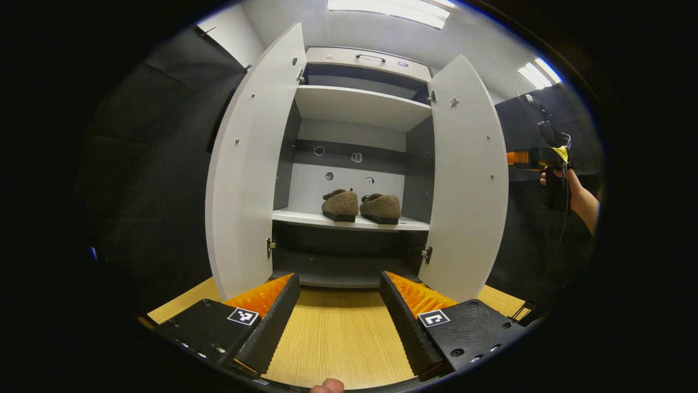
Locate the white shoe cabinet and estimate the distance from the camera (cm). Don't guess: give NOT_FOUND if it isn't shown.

<362, 106>, 52.6 cm

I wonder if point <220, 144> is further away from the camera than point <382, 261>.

no

